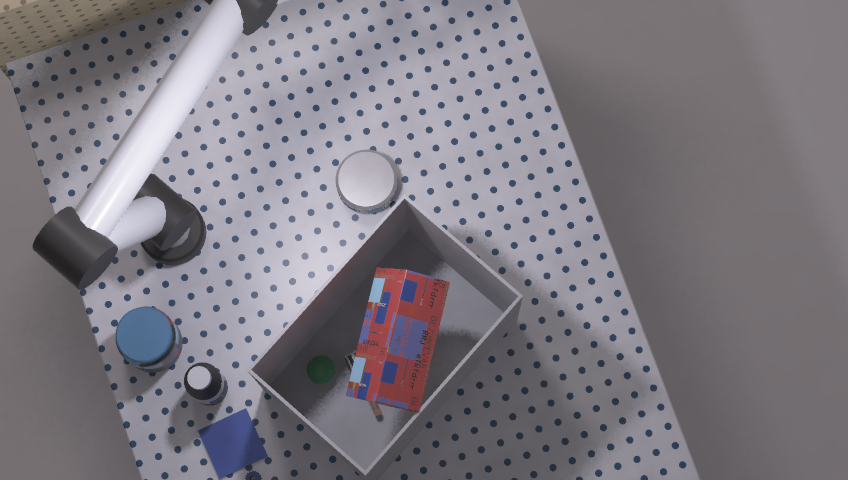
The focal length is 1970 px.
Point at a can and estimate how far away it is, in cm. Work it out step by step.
Location: (366, 181)
Opposite edges: (366, 150), (366, 213)
Size in pixels = 213 − 150 = 63 px
Actual size ≈ 8.8 cm
Depth = focal length × actual size ÷ size in pixels = 1970 × 8.8 ÷ 63 = 275.2 cm
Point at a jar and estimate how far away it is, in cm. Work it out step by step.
Location: (148, 339)
Opposite edges: (124, 315), (172, 363)
Size in pixels = √((172 − 124)² + (363 − 315)²) = 68 px
Actual size ≈ 9.4 cm
Depth = focal length × actual size ÷ size in pixels = 1970 × 9.4 ÷ 68 = 272.3 cm
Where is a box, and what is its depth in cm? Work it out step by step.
Location: (398, 338)
Opposite edges: (382, 404), (413, 272)
Size in pixels = √((413 − 382)² + (404 − 272)²) = 136 px
Actual size ≈ 16.9 cm
Depth = focal length × actual size ÷ size in pixels = 1970 × 16.9 ÷ 136 = 244.8 cm
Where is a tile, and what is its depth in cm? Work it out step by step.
Location: (232, 443)
Opposite edges: (221, 419), (243, 467)
Size in pixels = √((243 − 221)² + (467 − 419)²) = 53 px
Actual size ≈ 7.2 cm
Depth = focal length × actual size ÷ size in pixels = 1970 × 7.2 ÷ 53 = 267.6 cm
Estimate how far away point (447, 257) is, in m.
2.668
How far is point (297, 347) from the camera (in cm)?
266.0
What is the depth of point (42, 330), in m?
3.362
